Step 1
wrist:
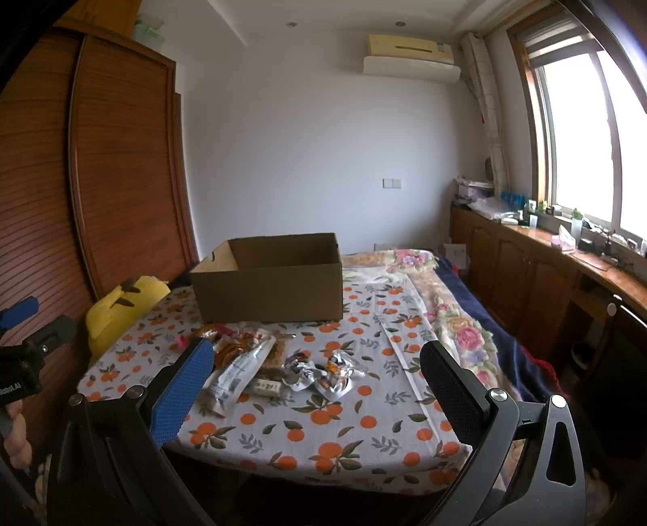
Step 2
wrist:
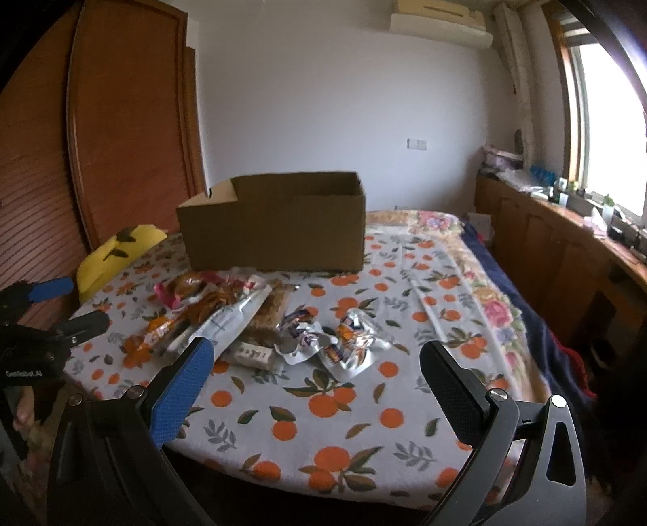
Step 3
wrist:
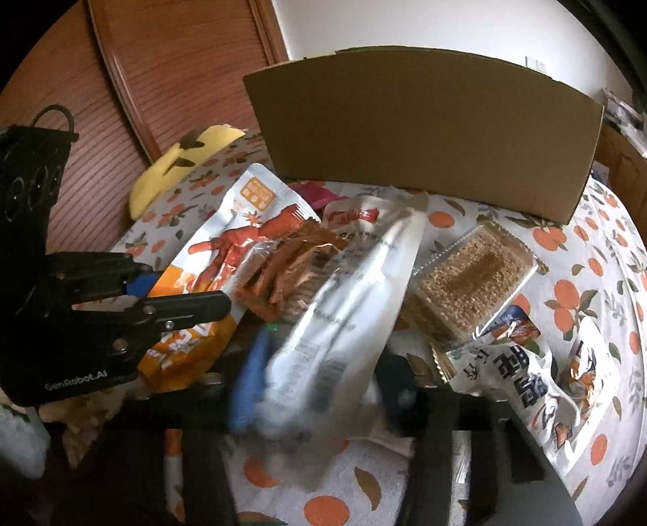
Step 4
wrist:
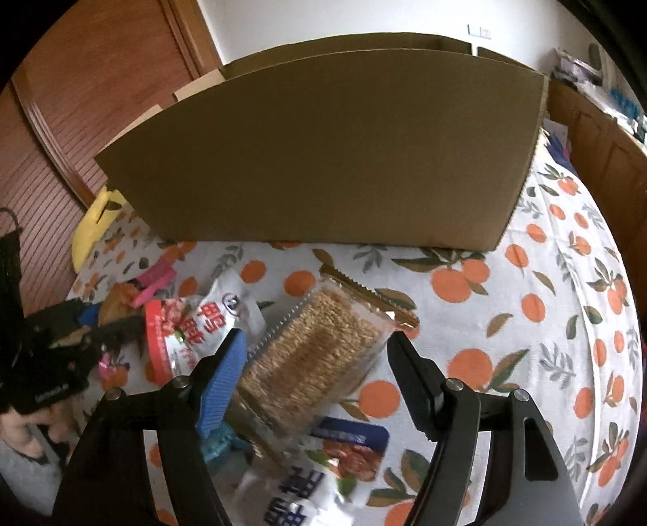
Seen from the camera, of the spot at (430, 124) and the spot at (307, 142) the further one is the spot at (307, 142).
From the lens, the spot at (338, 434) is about 0.3ft away.
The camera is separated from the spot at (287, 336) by 0.4ft.
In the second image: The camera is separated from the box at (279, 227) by 1.2ft.
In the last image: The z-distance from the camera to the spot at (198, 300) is 0.5ft.
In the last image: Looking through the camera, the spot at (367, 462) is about 0.3ft away.
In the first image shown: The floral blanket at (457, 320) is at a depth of 2.8ft.
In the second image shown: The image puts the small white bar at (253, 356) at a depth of 0.8ft.
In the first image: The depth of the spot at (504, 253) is 4.3ft.
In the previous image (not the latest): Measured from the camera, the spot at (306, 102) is 0.6ft away.
